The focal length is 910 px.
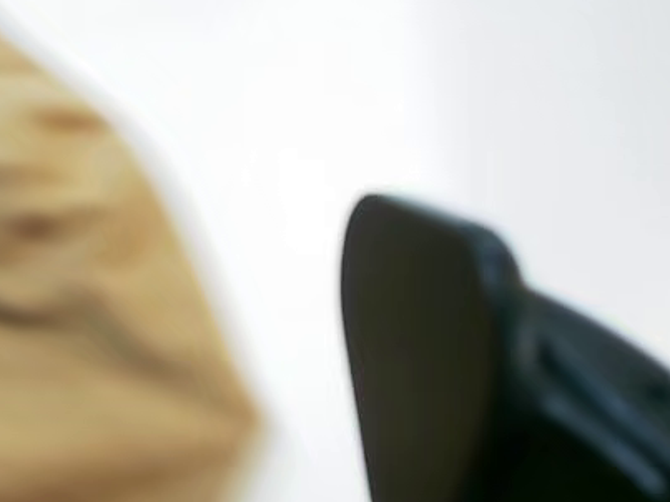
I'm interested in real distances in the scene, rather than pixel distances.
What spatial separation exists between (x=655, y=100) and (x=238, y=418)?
0.687ft

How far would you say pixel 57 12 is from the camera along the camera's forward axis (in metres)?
0.291

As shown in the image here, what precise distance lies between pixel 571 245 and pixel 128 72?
152 mm

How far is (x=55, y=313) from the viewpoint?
9.47 inches

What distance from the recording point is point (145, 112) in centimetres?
28.5

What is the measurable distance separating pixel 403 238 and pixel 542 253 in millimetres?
229

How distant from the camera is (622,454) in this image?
73mm

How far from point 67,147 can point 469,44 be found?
15.5 centimetres

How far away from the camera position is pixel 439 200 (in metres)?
0.311

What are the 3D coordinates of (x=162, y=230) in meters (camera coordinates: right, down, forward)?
(-0.051, -0.006, 0.266)

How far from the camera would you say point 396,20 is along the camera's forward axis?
346mm

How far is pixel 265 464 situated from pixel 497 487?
0.548 ft

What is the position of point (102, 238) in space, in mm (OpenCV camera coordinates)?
(-67, -4, 257)

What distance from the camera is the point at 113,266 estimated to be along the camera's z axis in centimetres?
25.4

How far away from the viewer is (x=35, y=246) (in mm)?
248

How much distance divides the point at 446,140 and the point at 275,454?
0.130 m

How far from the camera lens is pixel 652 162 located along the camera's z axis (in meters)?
0.356

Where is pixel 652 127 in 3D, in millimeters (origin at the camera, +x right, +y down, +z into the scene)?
(106, -42, 366)
